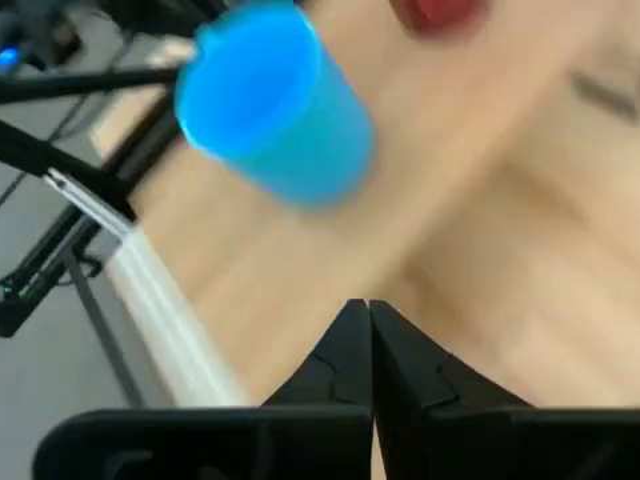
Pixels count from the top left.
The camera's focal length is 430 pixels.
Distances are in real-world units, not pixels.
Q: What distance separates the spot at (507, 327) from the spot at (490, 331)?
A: My estimate is 1.4cm.
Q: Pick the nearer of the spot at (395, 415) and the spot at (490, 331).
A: The spot at (395, 415) is closer.
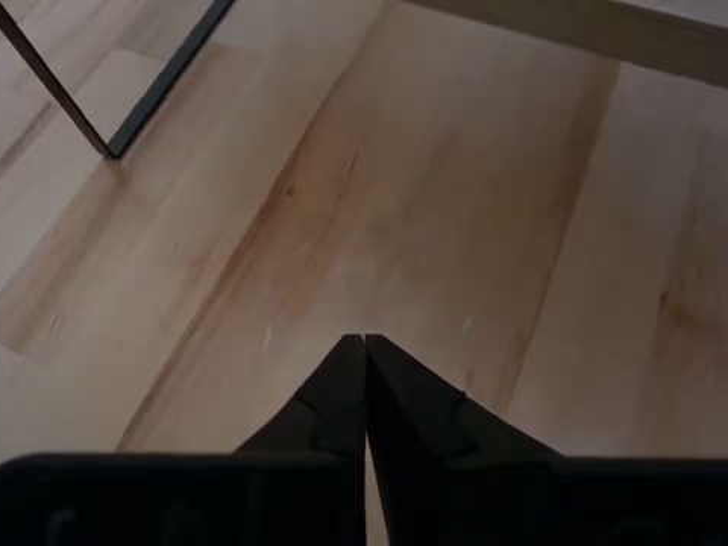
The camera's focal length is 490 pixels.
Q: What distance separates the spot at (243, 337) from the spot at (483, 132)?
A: My estimate is 16.2cm.
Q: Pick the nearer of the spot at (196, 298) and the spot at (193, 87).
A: The spot at (196, 298) is closer.
